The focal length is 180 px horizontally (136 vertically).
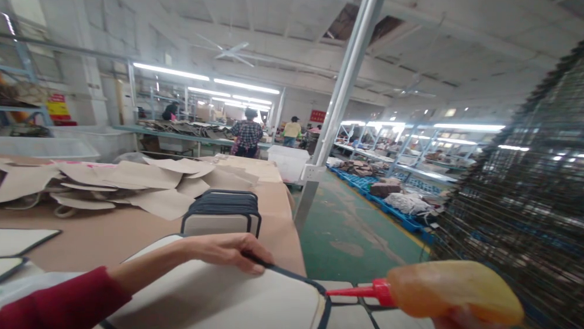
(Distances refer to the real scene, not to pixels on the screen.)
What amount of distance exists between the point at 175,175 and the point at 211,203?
628 millimetres

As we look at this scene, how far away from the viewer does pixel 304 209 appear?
0.802 metres

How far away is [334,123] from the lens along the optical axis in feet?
2.230

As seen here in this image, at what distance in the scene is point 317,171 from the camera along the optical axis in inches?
28.60

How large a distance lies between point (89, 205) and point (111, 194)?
0.357 feet

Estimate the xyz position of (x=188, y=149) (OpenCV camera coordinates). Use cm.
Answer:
(-229.5, -43.6, 413.1)

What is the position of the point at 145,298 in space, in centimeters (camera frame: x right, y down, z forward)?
(-18.5, 22.3, 20.9)

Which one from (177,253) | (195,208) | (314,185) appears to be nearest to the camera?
(177,253)

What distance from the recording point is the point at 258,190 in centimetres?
126.4

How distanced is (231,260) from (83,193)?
3.121ft

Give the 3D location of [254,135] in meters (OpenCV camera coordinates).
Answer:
(-0.595, -0.598, 3.026)

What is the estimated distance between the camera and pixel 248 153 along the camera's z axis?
126.39 inches

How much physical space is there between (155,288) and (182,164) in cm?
91.4

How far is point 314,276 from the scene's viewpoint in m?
1.268

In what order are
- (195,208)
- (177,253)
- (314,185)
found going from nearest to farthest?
(177,253) < (195,208) < (314,185)

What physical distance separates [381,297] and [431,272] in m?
0.063

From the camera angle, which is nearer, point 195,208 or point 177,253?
point 177,253

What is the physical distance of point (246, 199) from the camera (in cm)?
51.1

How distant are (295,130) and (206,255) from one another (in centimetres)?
625.2

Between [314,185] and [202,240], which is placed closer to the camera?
[202,240]

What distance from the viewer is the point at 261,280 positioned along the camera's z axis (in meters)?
0.212

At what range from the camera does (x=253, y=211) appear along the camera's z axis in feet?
1.471
